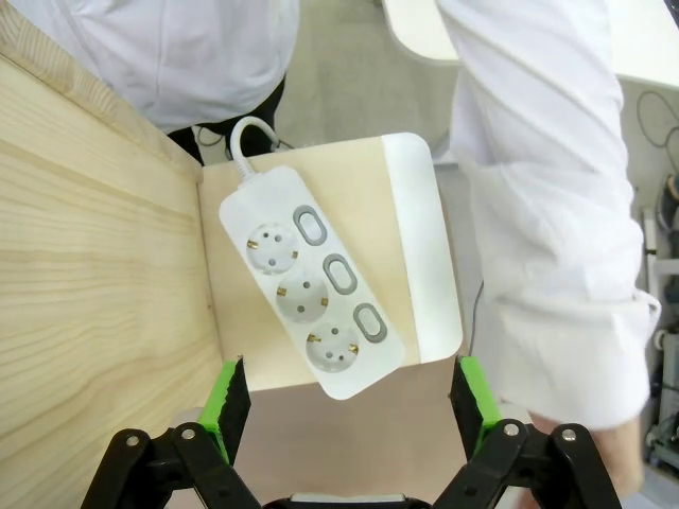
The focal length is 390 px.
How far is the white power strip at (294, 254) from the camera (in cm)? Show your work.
Physical size ≈ 18.0 cm
Opposite edges: (248, 180), (373, 382)
Size in the image = √((373 − 248)² + (382 − 180)²) = 238 px
Depth = focal length × physical size / size in the image = 390 × 18.0 / 238 = 29.5 cm
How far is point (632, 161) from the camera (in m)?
1.371
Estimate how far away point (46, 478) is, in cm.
8.2
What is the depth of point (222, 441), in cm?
9.8
